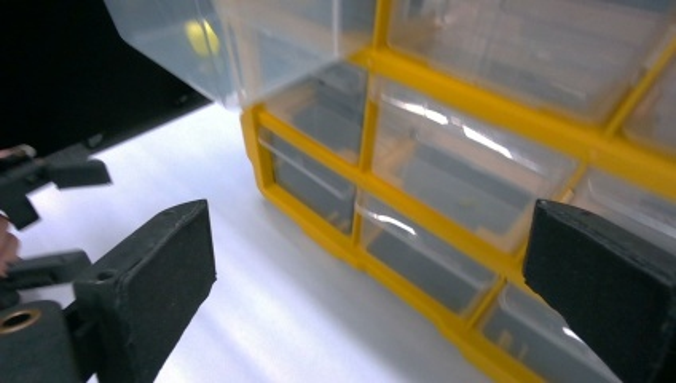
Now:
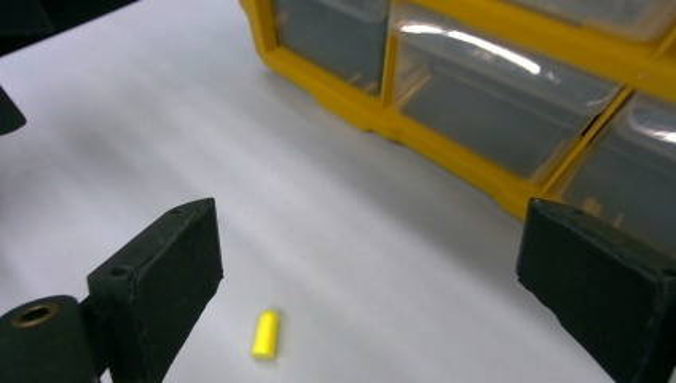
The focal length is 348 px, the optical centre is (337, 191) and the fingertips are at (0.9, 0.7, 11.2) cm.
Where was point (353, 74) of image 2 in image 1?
[331, 212]
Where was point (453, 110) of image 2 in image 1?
[403, 258]
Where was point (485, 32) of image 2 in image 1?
[419, 226]
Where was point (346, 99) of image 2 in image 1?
[325, 236]
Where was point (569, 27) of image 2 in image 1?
[467, 233]
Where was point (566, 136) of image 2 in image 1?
[475, 294]
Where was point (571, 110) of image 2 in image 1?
[473, 283]
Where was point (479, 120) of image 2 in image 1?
[421, 269]
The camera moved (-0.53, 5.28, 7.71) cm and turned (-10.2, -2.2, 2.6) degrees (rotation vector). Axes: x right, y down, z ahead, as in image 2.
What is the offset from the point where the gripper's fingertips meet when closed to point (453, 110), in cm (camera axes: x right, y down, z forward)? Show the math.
Match in image 1: (403, 258)
Lens distortion: small
Without the rotation = (403, 258) rotated by (10.2, 2.2, -2.6) degrees = (417, 192)
Disparity in y = 192 - 110 = 82 px
Pixels from centre = 192 - 191 = 1 px
Depth = (focal length * move down - pixels from centre * move ahead) / disparity = (348 * 5.28 - 1 * 7.71) / 82 = (1837.44 - 7.71) / 82 = 1829.73 / 82 = 22.3 cm
Right of the camera = (x - centre x) * depth / focal length = (453 - 337) * 22.3 / 348 = 7.4 cm
Down from the camera = (y - centre y) * depth / focal length = (110 - 191) * 22.3 / 348 = -5.2 cm
Offset = (right, down, depth) - fingertips = (7.4, -5.2, 22.3) - (0.9, 0.7, 11.2) = (6.5, -5.9, 11.1) cm
If I closed now, would that point be between the fingertips? no
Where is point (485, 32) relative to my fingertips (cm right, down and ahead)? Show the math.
Match in image 1: (419, 226)
Lens distortion: small
Without the rotation = (419, 226) rotated by (10.2, 2.2, -2.6) degrees = (433, 160)
Disparity in y = 160 - 32 = 128 px
Pixels from centre = 160 - 191 = -31 px
Depth = (focal length * move down - pixels from centre * move ahead) / disparity = (348 * 5.28 - (-31) * 7.71) / 128 = (1837.44 - (-239.01)) / 128 = 2076.45 / 128 = 16.2 cm
Right of the camera = (x - centre x) * depth / focal length = (485 - 337) * 16.2 / 348 = 6.9 cm
Down from the camera = (y - centre y) * depth / focal length = (32 - 191) * 16.2 / 348 = -7.4 cm
Offset = (right, down, depth) - fingertips = (6.9, -7.4, 16.2) - (0.9, 0.7, 11.2) = (6.0, -8.1, 5.0) cm
If I closed now, would that point be between the fingertips? no
